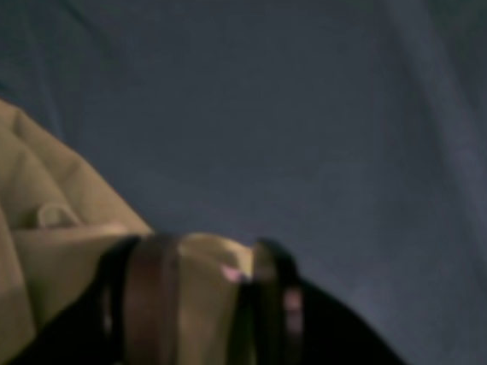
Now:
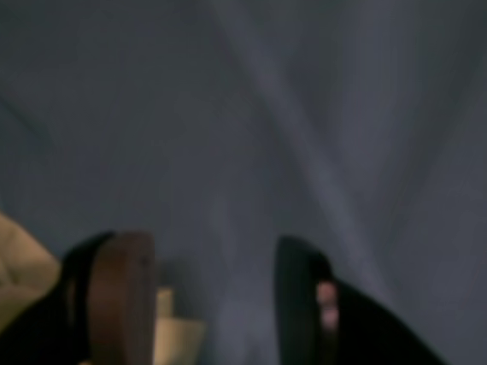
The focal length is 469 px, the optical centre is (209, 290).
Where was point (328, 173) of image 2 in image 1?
[466, 136]
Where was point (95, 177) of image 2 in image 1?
[176, 110]
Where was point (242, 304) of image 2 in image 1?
[340, 275]
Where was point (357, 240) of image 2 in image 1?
out of view
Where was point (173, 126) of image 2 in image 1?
[278, 61]
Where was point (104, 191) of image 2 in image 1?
[186, 127]
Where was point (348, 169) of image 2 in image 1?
out of view
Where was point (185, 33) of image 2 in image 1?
out of view
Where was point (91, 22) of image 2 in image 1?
out of view
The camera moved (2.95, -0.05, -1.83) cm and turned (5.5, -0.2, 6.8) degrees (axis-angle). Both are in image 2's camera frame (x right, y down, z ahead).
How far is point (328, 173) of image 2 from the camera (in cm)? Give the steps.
In image 1: (466, 136)
Lens distortion: small
Without the rotation = (466, 136) rotated by (-5.5, 0.2, -6.8) degrees = (444, 156)
Shift in x = 444 - 328 = 116 px
Pixels from centre = 444 - 209 = 235 px
Depth = (focal length * move right - pixels from centre * move ahead) / shift = (469 * 2.95 - 235 * (-1.83)) / 116 = (1383.55 - (-430.05)) / 116 = 1813.6 / 116 = 15.6 cm
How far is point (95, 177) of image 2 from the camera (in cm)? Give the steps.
In image 1: (176, 110)
Lens distortion: small
Without the rotation = (176, 110) rotated by (-5.5, 0.2, -6.8) degrees = (161, 165)
Shift in x = 161 - 95 = 66 px
Pixels from centre = 161 - 209 = -48 px
Depth = (focal length * move right - pixels from centre * move ahead) / shift = (469 * 2.95 - (-48) * (-1.83)) / 66 = (1383.55 - 87.84) / 66 = 1295.71 / 66 = 19.6 cm
